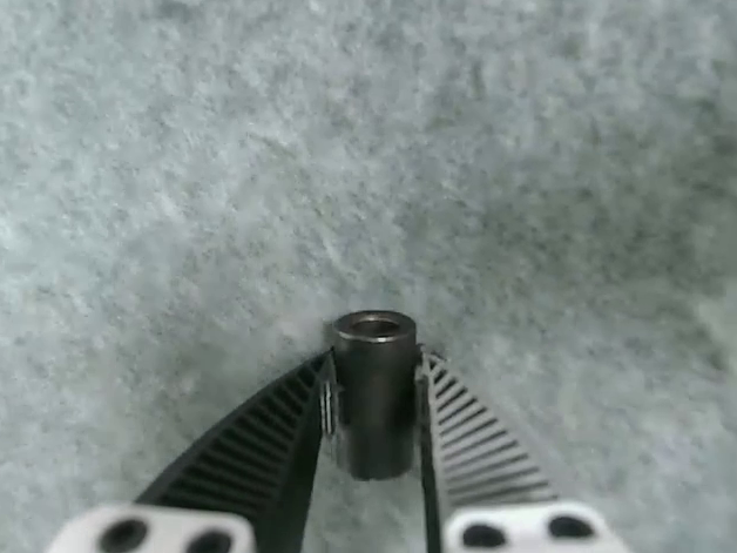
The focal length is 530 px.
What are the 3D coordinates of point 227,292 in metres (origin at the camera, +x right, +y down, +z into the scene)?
(-0.031, 0.004, 0.116)

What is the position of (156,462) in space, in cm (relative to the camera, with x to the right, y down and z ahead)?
(-5.6, 4.9, 14.0)

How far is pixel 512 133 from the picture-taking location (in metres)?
0.090

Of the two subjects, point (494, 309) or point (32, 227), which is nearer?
point (494, 309)

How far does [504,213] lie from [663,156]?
2.6 cm

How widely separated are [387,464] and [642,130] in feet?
0.264

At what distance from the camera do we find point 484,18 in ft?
0.281

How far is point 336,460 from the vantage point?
12.2 cm

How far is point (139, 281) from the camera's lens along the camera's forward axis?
12.1 cm

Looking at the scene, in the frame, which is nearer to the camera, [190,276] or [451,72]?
[451,72]

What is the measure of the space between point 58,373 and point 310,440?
7.8 centimetres

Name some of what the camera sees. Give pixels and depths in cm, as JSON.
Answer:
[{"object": "dark sleeve", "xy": [374, 398], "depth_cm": 10.9}]

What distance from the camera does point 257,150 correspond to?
103 millimetres

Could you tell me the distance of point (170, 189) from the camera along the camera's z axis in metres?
0.111

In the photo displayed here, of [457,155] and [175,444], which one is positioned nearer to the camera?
[457,155]

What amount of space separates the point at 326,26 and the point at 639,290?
72mm

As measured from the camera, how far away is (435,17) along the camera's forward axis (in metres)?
0.087

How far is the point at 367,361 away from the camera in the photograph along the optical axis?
10.7 cm
